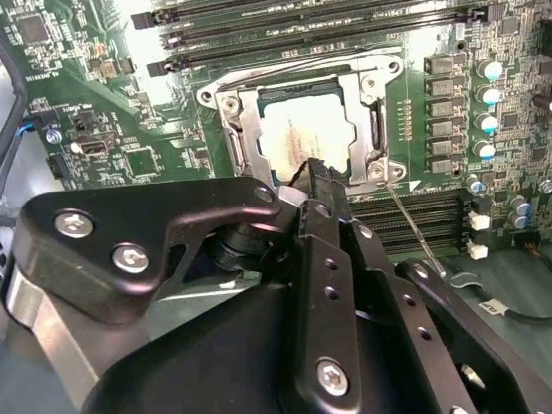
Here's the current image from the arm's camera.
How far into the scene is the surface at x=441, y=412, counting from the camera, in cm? About 6.3 cm.
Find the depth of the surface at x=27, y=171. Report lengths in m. Close to 0.245 m.
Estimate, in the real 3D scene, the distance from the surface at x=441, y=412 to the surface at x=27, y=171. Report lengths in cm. Just about 26.0 cm.
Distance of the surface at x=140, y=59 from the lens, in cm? It's 19.5 cm away.
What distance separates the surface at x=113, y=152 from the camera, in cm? Maybe 22.0 cm.
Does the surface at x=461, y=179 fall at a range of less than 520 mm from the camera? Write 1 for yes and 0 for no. 1
